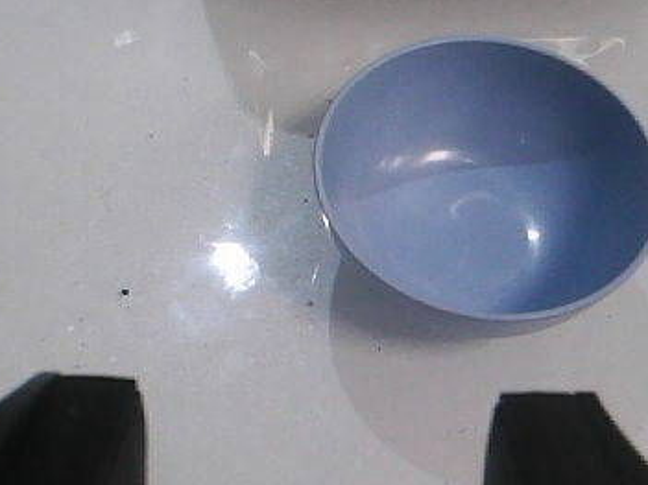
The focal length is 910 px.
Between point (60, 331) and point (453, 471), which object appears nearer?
point (453, 471)

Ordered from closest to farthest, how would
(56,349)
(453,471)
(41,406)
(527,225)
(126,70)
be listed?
(41,406) < (453,471) < (56,349) < (527,225) < (126,70)

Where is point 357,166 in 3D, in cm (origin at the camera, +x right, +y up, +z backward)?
(1.4, 3.2, -39.0)

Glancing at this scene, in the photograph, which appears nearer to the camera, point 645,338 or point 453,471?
point 453,471

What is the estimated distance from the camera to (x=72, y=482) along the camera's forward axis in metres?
0.096

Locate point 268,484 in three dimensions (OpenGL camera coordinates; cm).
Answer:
(-2.1, -9.0, -34.0)

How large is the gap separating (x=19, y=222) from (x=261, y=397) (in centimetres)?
13.5

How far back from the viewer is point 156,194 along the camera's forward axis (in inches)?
16.04

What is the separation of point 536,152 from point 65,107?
0.720 feet

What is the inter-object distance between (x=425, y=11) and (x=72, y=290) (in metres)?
0.228

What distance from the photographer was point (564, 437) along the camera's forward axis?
10.4 centimetres

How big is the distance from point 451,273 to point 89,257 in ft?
0.506

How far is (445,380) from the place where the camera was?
0.363m

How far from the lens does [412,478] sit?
34.2cm

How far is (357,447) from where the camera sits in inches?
13.70

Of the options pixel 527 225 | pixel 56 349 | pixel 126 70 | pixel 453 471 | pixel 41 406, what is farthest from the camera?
pixel 126 70

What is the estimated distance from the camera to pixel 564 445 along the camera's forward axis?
0.337ft

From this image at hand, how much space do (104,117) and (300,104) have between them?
9.3 cm

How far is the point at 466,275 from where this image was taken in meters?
0.383

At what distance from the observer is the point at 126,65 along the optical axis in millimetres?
446

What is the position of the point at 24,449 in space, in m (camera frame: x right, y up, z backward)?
(-0.033, -0.023, -0.101)

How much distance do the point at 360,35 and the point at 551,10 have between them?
101mm

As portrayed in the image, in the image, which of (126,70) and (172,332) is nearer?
(172,332)
